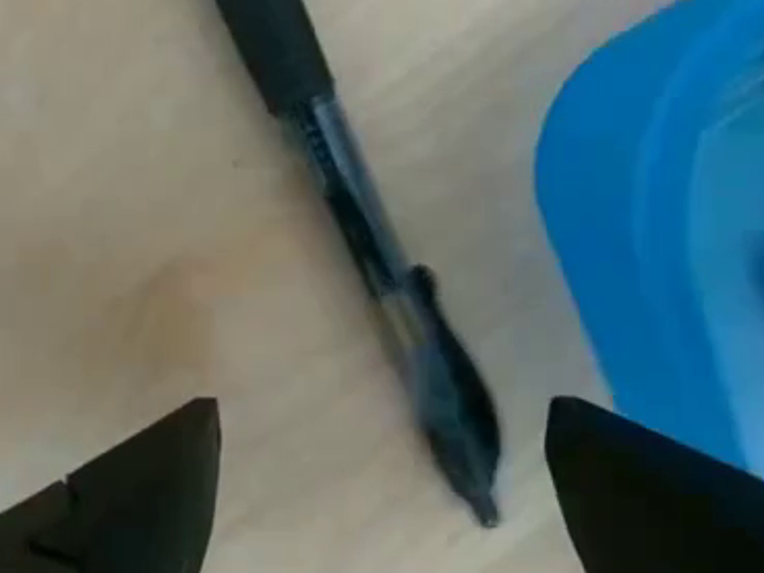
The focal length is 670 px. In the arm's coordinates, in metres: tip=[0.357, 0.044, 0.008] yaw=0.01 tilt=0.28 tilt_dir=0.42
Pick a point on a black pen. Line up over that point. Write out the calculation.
Black pen: at (400, 282)
Spot straight below the gripper: (364, 398)
Gap right in the image ≈ 0.004 m
Gap up in the image ≈ 0.021 m
Image right, in the arm's axes = (cos(yaw), sin(yaw)) = (cos(0.01), sin(0.01)) = (1.000, 0.010)
Image up, in the arm's axes = (-sin(yaw), cos(yaw)) = (-0.010, 1.000)
Move = gap right × image right + gap up × image up = 0.004 × (1.000, 0.010) + 0.021 × (-0.010, 1.000) = (0.004, 0.021) m
New position = tip + move = (0.357, 0.044) + (0.004, 0.021) = (0.361, 0.065) m
Distance to move = √(0.004² + 0.021²) = 0.021 m
Lined up already (within 0.02 m)? 0.021 ≥ 0.02, so no
